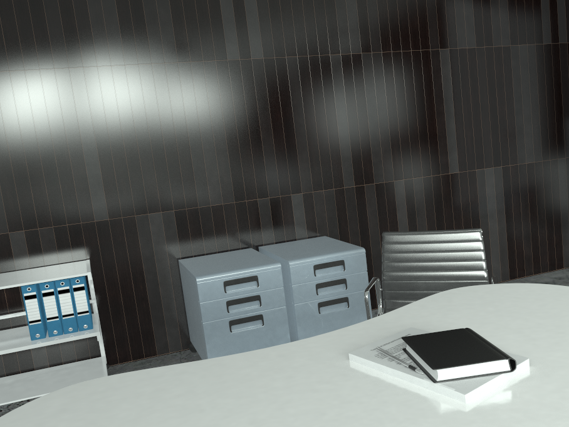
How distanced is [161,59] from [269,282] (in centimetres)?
146

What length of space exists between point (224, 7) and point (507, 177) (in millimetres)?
2409

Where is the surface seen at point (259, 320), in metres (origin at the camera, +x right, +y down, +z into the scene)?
(-0.14, 0.58, 3.02)

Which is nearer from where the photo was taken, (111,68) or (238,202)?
(111,68)

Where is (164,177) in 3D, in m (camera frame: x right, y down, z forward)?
(-0.72, -0.22, 3.32)

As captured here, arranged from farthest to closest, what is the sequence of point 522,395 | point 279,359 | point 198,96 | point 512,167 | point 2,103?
point 512,167
point 198,96
point 2,103
point 279,359
point 522,395

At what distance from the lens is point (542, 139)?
4286 millimetres

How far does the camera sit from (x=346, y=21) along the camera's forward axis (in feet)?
12.0

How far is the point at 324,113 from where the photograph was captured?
3.65 metres

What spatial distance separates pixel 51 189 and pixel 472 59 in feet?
9.77

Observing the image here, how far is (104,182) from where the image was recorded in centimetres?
320

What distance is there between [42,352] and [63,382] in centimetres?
33

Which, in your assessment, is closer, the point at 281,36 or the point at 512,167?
the point at 281,36

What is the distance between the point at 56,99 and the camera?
121 inches

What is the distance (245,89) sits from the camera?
136 inches

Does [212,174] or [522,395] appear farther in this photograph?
[212,174]

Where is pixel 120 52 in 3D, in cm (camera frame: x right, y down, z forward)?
(-95, -93, 318)

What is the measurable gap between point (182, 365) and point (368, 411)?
49 cm

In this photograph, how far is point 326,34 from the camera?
142 inches

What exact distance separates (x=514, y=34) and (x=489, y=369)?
3695mm

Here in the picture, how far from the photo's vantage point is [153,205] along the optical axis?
331cm

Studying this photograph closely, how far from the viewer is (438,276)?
2.61 meters

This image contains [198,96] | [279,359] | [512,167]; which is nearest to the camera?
[279,359]
